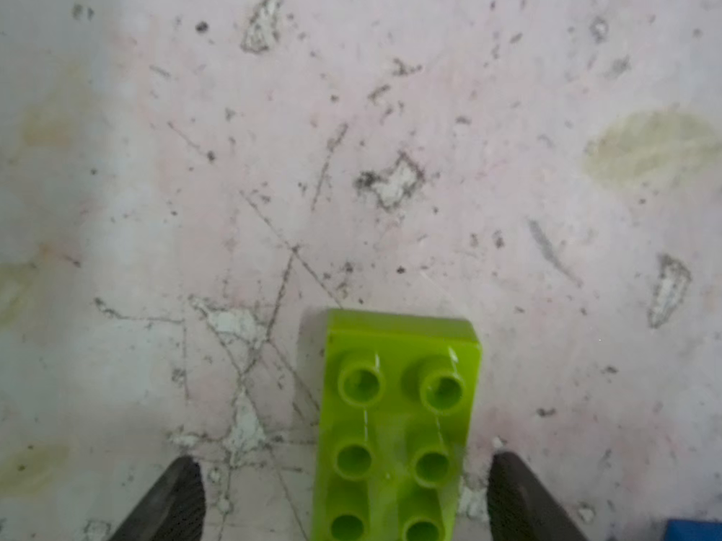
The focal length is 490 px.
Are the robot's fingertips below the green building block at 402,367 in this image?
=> Yes.
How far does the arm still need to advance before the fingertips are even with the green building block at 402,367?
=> About 1.2 cm, forward only.
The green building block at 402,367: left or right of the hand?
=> The green building block at 402,367? right.
